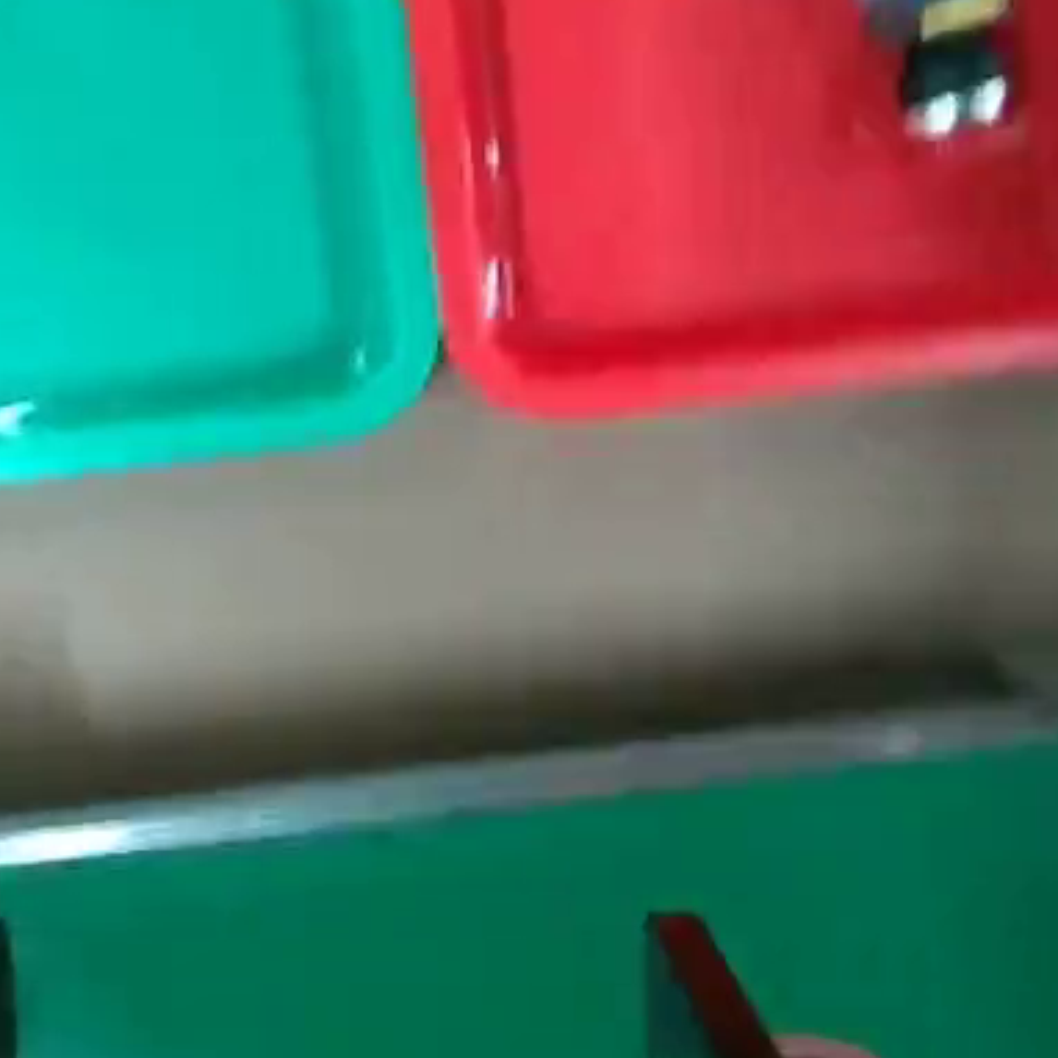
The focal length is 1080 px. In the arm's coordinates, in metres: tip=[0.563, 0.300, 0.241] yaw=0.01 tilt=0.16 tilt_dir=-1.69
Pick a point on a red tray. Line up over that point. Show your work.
Red tray: pixel (685, 209)
Going straight down, the gripper lands at: (387, 520)
Gap right in the picture ~ 0.099 m
Gap up in the picture ~ 0.105 m
Picture right, in the arm's axes = (cos(yaw), sin(yaw)) = (cos(0.01), sin(0.01)) = (1.000, 0.010)
Picture up, in the arm's axes = (-sin(yaw), cos(yaw)) = (-0.010, 1.000)
Move = gap right * picture right + gap up * picture up = 0.099 * (1.000, 0.010) + 0.105 * (-0.010, 1.000) = (0.098, 0.106) m
Goal = tip + move = (0.563, 0.300) + (0.098, 0.106) = (0.661, 0.406) m
Distance to move = sqrt(0.098**2 + 0.106**2) = 0.144 m
Lined up before the move (within 0.02 m)? 0.144 >= 0.02, so no
